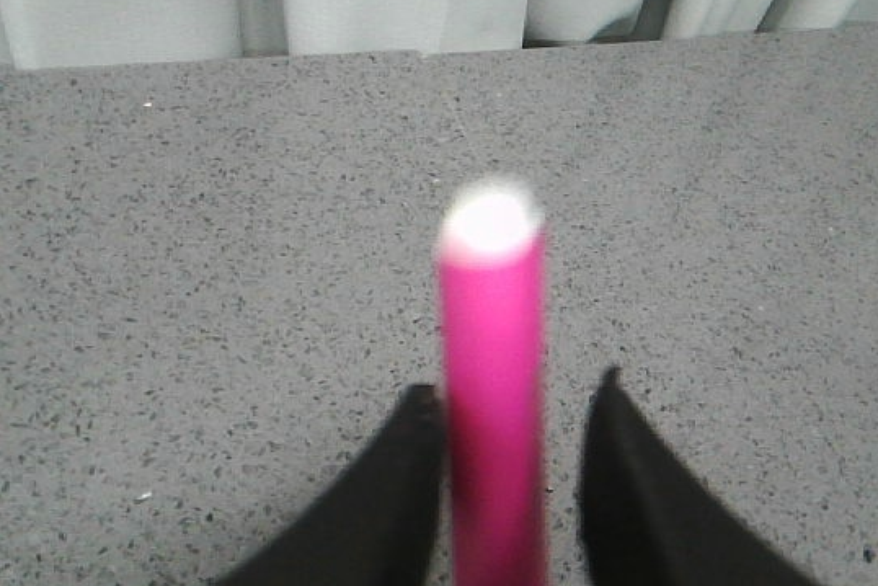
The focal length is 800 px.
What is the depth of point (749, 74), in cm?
47.7
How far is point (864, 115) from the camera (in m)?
0.478
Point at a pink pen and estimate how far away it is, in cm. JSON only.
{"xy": [492, 237], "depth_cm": 9.7}
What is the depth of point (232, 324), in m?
0.276
